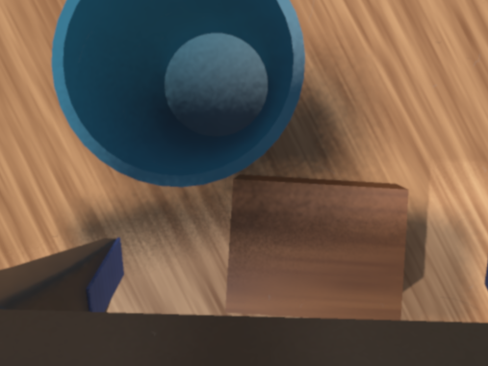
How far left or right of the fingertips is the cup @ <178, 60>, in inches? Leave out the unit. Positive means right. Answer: -2.0
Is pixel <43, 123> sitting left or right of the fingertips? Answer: left
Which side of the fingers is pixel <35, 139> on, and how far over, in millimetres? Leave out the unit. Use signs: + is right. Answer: -108
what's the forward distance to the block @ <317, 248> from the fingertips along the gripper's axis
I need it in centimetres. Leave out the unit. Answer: 5.9
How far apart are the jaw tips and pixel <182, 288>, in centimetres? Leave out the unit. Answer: 10.7
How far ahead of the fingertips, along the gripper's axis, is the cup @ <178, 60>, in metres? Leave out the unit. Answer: 0.101
